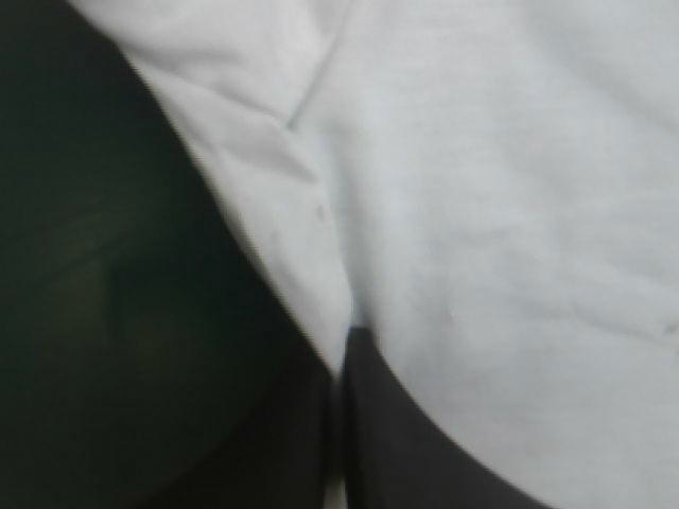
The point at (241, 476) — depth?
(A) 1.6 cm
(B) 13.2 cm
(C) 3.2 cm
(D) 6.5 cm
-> D
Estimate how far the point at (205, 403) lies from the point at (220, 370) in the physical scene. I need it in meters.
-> 0.009 m.
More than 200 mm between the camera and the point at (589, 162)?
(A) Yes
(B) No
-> B
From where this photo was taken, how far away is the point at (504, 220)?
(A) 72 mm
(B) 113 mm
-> B
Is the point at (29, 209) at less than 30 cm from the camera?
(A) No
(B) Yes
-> B
